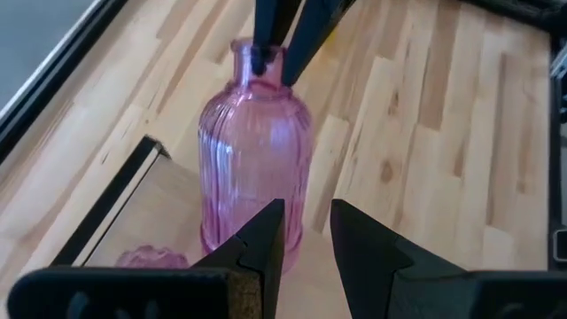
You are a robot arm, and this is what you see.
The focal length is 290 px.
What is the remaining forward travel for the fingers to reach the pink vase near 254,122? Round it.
3 centimetres

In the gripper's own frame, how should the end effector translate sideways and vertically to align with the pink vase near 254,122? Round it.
2 centimetres to the left, 3 centimetres up

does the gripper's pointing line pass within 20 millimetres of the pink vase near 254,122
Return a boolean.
false

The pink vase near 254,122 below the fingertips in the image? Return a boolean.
false

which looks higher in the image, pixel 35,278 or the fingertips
the fingertips

